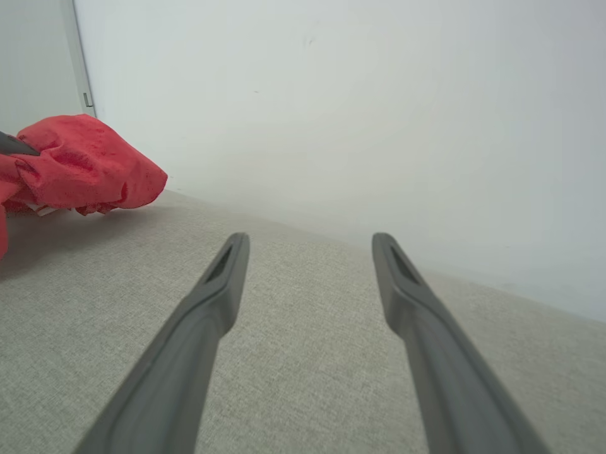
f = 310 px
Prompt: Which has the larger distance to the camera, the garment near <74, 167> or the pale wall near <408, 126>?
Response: The pale wall, it's more distant.

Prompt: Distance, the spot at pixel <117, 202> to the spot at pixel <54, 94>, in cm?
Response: I'd say 62.2 centimetres.

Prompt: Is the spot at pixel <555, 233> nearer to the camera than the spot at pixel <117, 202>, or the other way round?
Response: Pretty sure it's the spot at pixel <117, 202>.

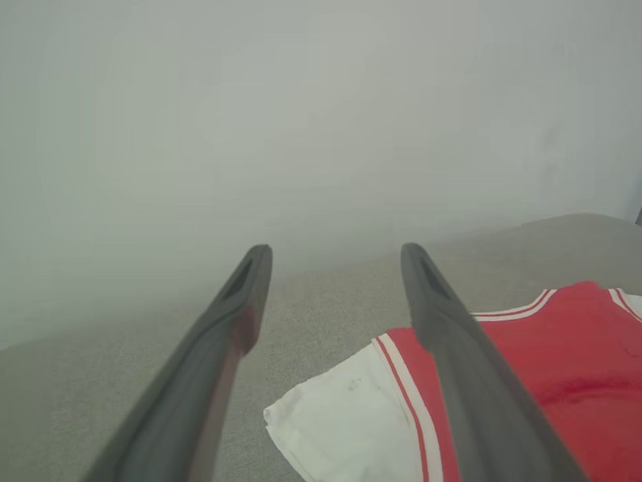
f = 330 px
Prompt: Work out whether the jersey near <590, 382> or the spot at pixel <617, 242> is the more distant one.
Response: The spot at pixel <617, 242> is deeper.

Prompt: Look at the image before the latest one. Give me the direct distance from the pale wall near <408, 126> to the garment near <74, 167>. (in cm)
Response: Roughly 44.7 centimetres.

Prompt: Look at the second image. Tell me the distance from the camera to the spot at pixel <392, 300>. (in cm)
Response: It's about 40.3 centimetres away.

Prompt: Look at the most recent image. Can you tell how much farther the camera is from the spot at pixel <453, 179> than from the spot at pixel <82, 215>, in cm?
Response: by 17.0 centimetres

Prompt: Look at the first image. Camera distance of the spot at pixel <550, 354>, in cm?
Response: About 24.1 centimetres.

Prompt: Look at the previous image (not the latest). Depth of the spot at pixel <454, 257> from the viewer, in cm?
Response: The camera is 52.2 centimetres from the spot at pixel <454, 257>.

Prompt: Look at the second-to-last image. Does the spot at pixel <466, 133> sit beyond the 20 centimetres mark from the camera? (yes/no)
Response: Yes

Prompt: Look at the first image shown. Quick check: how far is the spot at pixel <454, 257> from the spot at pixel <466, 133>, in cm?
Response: Around 20.7 centimetres, point to point.

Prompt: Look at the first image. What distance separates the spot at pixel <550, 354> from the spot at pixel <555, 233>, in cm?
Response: 27.9 centimetres or so.

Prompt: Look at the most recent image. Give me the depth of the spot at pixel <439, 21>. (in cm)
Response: It's 53.2 centimetres away.

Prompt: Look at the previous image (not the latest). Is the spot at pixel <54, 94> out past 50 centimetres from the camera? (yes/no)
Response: Yes

